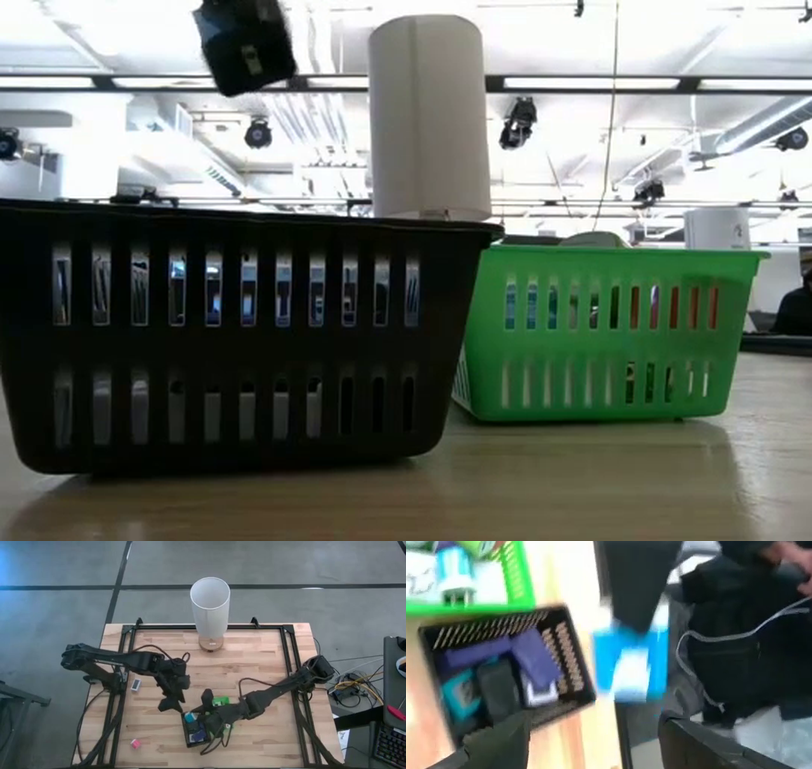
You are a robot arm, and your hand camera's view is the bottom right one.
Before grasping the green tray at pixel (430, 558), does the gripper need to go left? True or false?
True
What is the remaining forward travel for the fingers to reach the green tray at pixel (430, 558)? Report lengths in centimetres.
That'd be 18.4 centimetres.
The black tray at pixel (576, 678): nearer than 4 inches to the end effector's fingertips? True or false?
False
